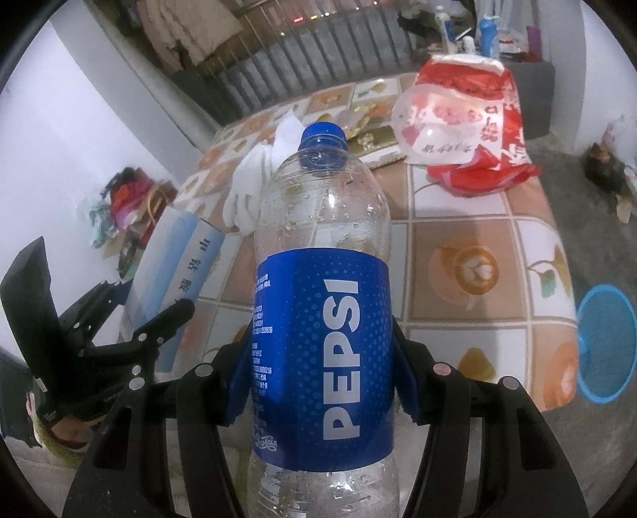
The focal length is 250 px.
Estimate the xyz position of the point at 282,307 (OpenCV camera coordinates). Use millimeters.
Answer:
(-14, 16, 85)

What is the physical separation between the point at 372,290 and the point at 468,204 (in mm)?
165

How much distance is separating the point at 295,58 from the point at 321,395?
2.508 metres

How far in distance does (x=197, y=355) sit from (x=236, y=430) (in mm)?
92

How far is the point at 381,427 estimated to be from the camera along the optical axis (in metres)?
0.074

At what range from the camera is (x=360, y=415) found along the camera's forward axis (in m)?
0.071

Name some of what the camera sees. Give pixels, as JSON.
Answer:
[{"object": "red-and-white plastic bag", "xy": [470, 120]}]

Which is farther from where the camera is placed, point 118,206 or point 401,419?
point 118,206

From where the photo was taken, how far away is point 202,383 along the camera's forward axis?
6.7 centimetres

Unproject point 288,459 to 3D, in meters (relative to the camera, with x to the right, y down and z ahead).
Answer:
(-0.012, 0.069, 0.064)

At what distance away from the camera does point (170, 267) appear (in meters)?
0.148

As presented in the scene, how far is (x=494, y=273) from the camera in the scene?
15.3 centimetres

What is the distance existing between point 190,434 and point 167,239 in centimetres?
14.8

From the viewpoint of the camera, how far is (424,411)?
0.204 feet

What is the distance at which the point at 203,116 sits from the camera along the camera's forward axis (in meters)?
1.230

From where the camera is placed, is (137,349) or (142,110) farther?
(142,110)

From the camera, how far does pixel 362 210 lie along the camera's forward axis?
0.102m

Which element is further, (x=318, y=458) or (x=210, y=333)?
(x=210, y=333)
